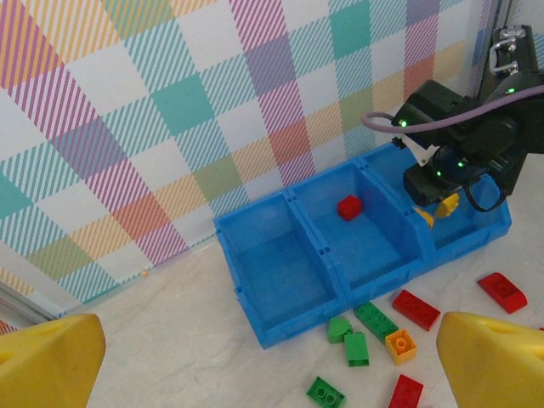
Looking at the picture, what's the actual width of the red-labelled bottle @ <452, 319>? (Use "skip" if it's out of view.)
skip
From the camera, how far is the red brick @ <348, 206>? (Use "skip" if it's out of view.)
~0.680 m
